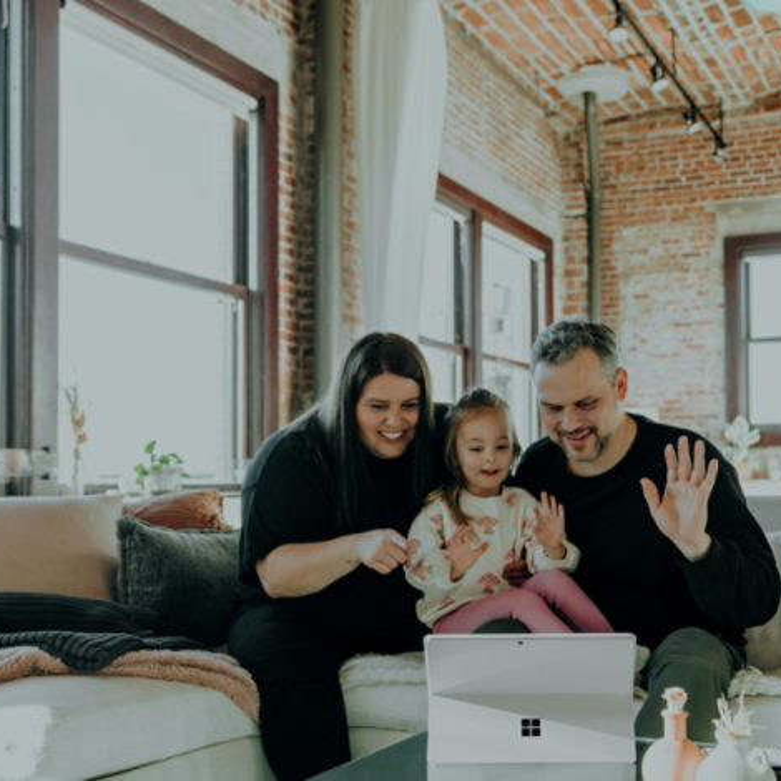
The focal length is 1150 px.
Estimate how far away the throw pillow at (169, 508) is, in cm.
338.3
